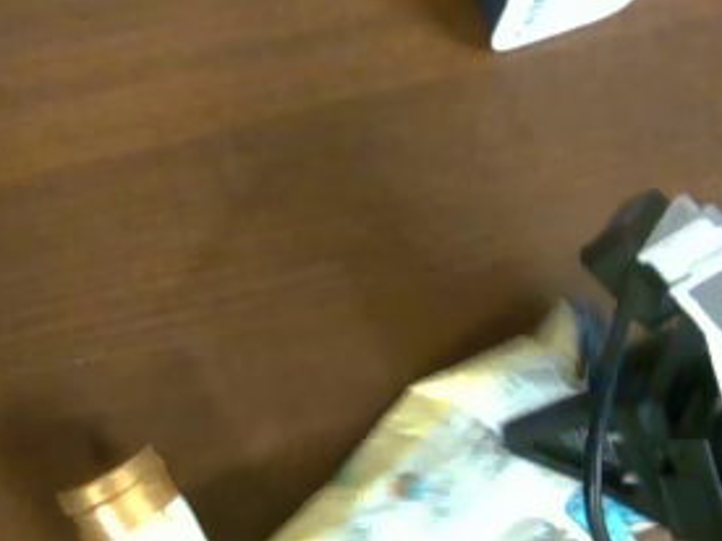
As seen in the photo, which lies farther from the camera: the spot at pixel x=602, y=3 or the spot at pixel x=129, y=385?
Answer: spot at pixel x=602, y=3
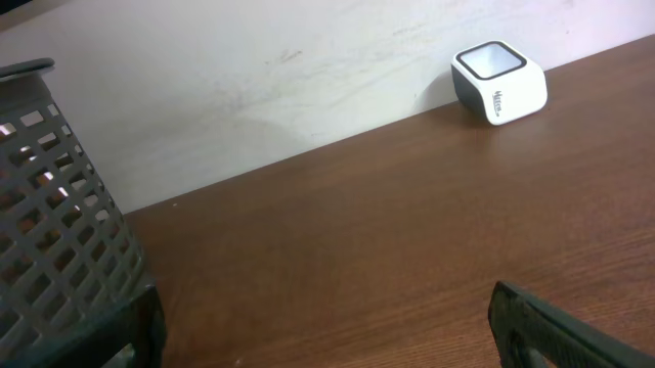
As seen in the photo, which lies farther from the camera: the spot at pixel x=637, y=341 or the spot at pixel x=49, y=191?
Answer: spot at pixel x=49, y=191
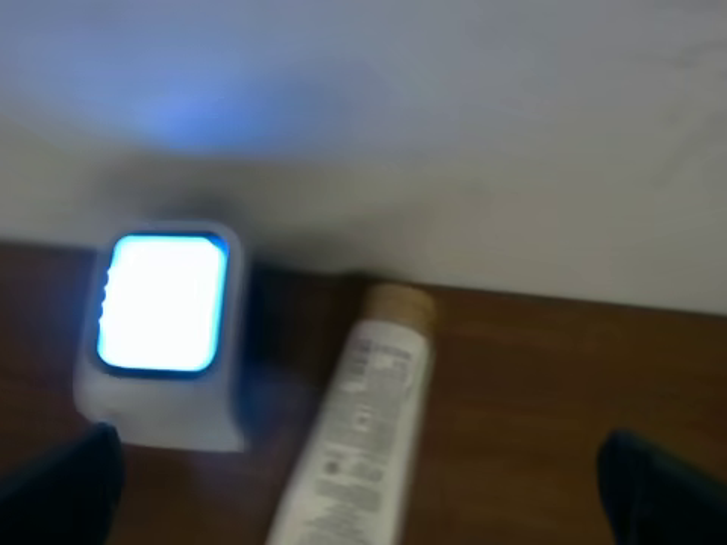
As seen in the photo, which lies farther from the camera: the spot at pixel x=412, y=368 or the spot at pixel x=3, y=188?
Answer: spot at pixel x=3, y=188
